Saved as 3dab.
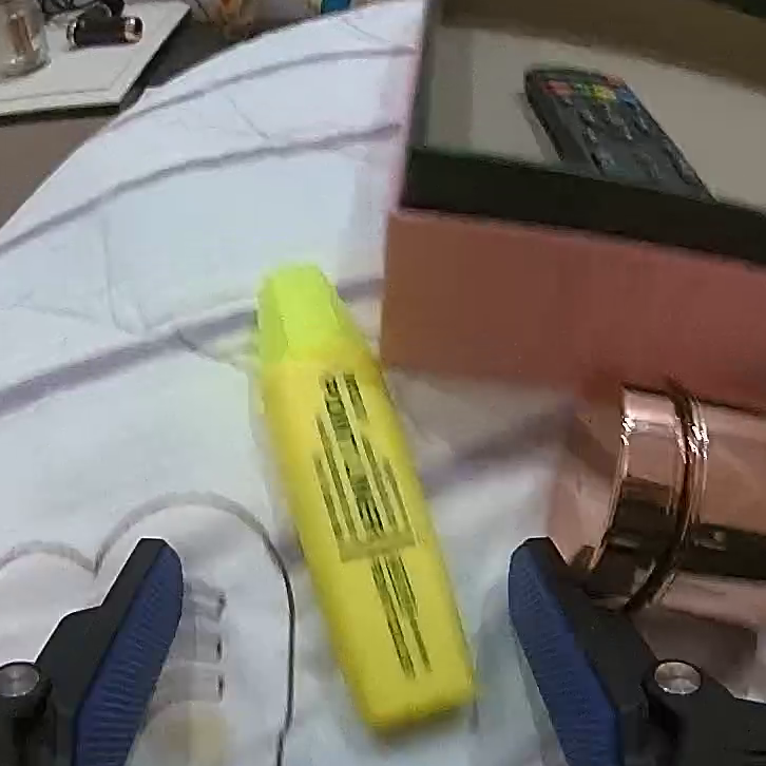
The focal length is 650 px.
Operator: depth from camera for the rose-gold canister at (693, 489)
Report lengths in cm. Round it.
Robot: 9 centimetres
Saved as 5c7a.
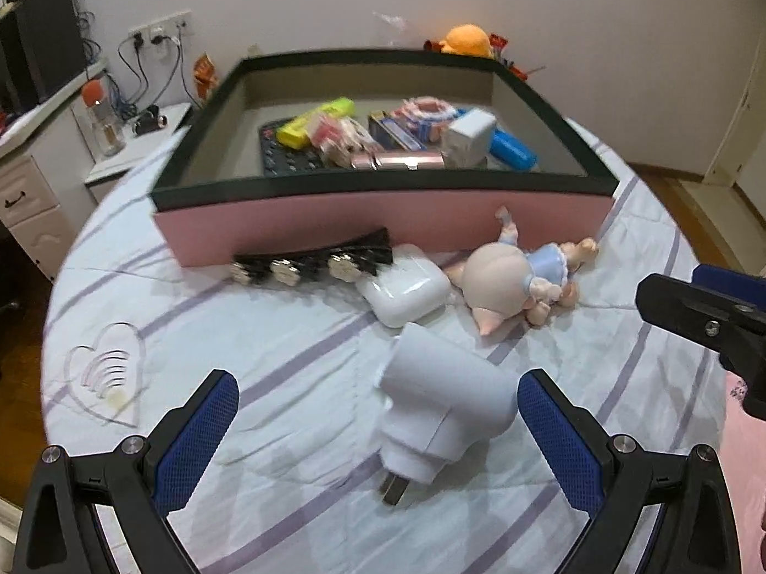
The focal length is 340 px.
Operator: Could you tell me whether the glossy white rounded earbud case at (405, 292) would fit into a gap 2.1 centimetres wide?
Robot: no
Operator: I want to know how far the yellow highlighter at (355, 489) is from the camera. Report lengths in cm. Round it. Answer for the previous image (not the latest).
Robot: 12 centimetres
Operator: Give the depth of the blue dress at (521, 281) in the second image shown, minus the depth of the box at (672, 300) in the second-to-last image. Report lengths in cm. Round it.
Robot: 3 centimetres
